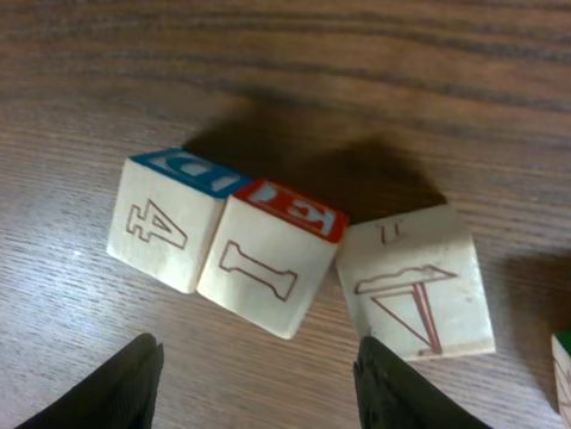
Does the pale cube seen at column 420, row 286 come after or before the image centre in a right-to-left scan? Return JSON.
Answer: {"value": "before"}
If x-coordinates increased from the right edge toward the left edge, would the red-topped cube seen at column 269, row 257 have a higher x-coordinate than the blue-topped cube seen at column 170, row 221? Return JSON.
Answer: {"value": "no"}
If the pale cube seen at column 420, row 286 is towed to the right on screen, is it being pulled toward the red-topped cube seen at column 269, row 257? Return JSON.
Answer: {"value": "no"}
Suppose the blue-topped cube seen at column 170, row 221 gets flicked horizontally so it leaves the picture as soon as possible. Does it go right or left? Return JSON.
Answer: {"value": "left"}
